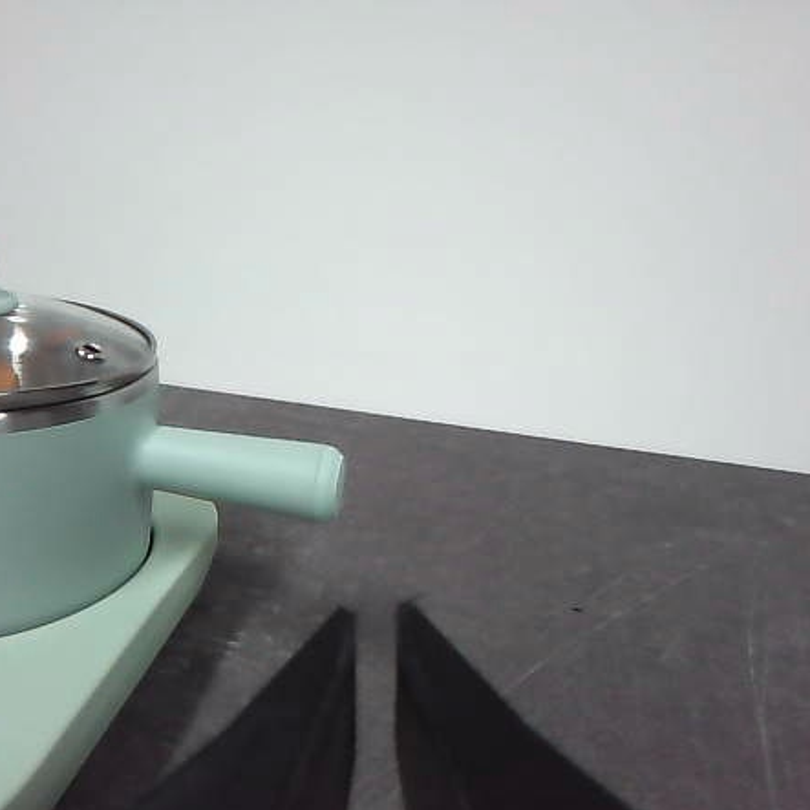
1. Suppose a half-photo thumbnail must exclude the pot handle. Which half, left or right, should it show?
right
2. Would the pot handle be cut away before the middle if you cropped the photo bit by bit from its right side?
no
